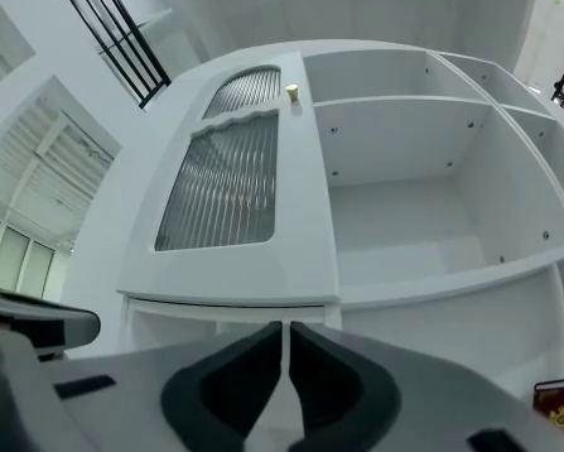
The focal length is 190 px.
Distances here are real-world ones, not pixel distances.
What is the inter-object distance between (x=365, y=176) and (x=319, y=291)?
1.341 feet

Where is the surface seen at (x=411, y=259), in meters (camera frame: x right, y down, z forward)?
(0.298, 0.077, 0.383)

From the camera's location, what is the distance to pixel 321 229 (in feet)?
0.604

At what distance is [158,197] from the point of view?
275 mm

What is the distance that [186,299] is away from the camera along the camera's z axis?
0.193 m

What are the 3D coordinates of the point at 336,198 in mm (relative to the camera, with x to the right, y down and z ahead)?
(146, -74, 500)

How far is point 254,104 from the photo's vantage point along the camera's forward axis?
344 millimetres

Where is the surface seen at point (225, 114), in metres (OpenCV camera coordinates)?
(-0.112, -0.219, 0.335)

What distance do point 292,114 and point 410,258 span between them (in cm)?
39.2

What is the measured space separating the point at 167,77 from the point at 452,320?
3083 millimetres

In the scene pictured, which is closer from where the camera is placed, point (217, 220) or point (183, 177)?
point (217, 220)

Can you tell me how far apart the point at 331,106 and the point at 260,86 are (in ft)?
0.620

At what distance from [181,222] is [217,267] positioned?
103mm

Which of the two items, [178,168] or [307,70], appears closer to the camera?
[178,168]

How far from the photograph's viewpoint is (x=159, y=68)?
5.532 ft

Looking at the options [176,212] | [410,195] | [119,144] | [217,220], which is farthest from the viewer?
[119,144]

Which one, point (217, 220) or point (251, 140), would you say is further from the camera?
point (251, 140)

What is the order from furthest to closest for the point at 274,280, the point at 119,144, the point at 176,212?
the point at 119,144, the point at 176,212, the point at 274,280

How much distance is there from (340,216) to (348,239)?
2.60 inches

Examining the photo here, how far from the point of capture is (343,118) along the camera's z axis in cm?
32.6

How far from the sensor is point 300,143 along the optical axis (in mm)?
244

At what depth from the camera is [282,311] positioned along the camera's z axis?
0.175 meters

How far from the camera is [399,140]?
0.359 metres
